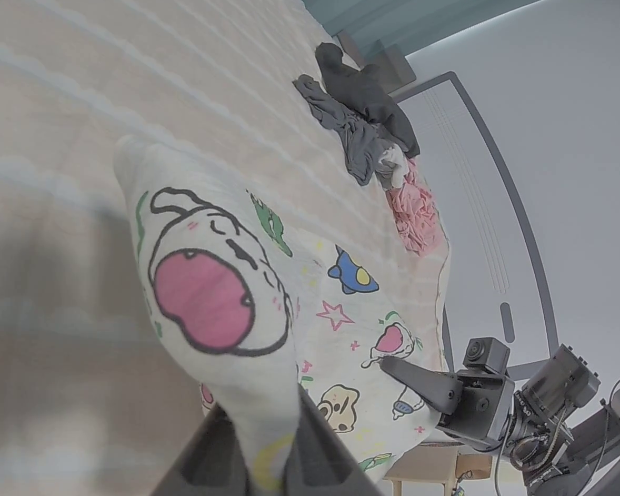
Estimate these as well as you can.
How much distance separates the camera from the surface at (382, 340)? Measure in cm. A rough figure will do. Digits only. 20
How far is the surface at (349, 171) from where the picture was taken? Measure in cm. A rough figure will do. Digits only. 56
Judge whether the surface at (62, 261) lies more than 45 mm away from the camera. yes
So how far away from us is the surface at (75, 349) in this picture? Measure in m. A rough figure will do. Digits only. 0.11
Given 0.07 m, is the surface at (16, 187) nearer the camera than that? no
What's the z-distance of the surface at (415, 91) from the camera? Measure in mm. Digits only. 1368
